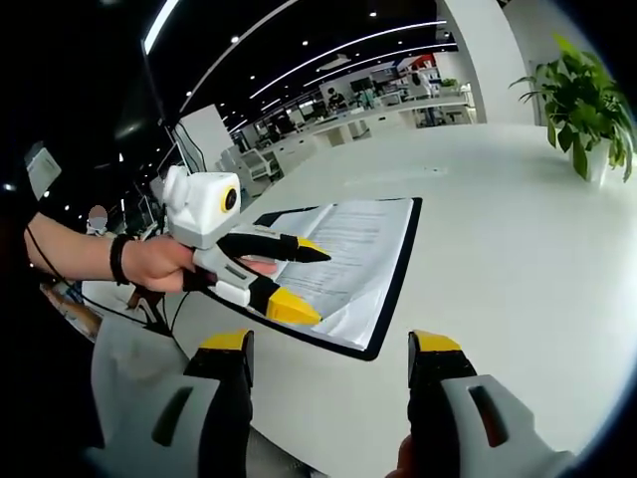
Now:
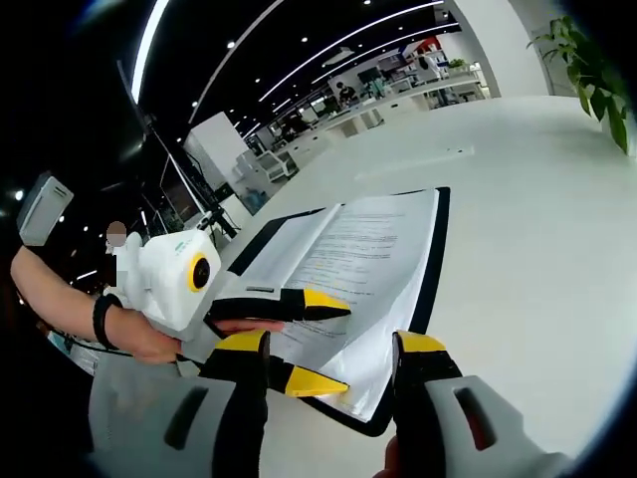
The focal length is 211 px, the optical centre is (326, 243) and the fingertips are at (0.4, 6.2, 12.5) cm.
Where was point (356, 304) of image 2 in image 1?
[347, 272]
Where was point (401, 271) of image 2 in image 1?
[382, 255]
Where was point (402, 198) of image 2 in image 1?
[383, 203]
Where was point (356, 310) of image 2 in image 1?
[346, 276]
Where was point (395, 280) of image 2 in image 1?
[377, 260]
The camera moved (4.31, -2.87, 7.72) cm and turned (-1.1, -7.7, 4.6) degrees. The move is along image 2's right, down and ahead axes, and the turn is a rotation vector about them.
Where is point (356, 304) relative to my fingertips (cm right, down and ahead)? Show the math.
In image 1: (347, 272)
Lens distortion: small
Without the rotation = (347, 272) rotated by (1.1, 7.7, -4.6) degrees = (378, 266)
Parallax in y = 266 - 304 = -38 px
Pixels from centre = 266 - 243 = 23 px
Depth = (focal length * move down - pixels from centre * move ahead) / parallax = (211 * (-2.87) - 23 * 7.72) / (-38) = (-605.57 - 177.56) / (-38) = -783.13 / (-38) = 20.6 cm
Right of the camera: about 3.1 cm
Down from the camera: about 6.1 cm
Offset = (right, down, depth) - fingertips = (3.1, 6.1, 20.6) - (0.4, 6.2, 12.5) = (2.7, -0.1, 8.1) cm
Between the fingers? no
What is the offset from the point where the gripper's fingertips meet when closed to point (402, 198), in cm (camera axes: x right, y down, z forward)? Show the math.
In image 1: (383, 203)
Lens distortion: too large to triangulate
Depth by eye: about 30.4 cm
Right of the camera: about 11.7 cm
Down from the camera: about -6.9 cm
Offset = (right, down, depth) - fingertips = (11.7, -6.9, 30.4) - (0.4, 6.2, 12.5) = (11.3, -13.1, 17.9) cm
Between the fingers? no
